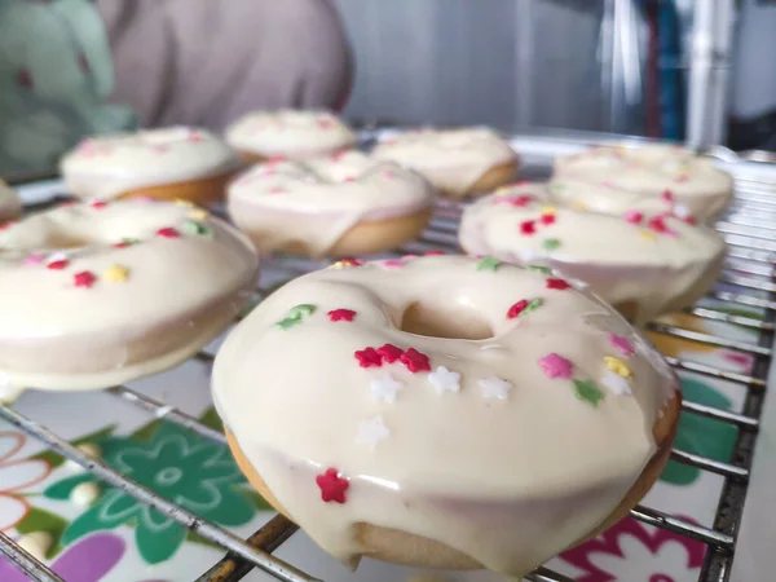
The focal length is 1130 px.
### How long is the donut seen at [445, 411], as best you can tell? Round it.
8 cm

